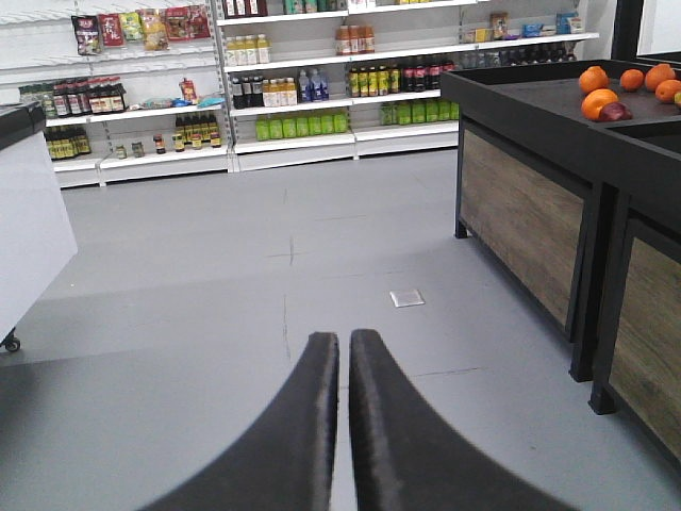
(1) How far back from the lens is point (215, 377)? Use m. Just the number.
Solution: 1.682
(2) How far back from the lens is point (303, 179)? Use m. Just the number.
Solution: 3.631
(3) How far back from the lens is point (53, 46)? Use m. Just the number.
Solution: 3.854
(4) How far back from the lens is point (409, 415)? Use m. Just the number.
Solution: 0.083
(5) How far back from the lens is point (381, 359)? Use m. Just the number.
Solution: 0.101
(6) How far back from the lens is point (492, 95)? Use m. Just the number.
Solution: 1.760
